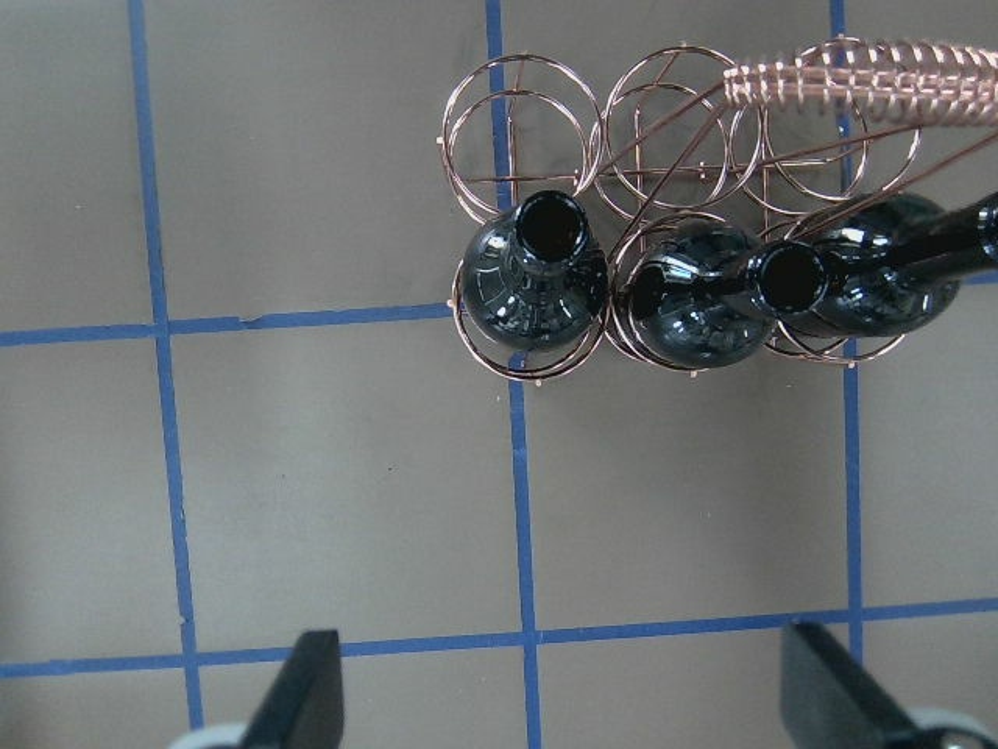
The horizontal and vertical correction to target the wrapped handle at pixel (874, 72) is 0.081 m right and 0.132 m up.
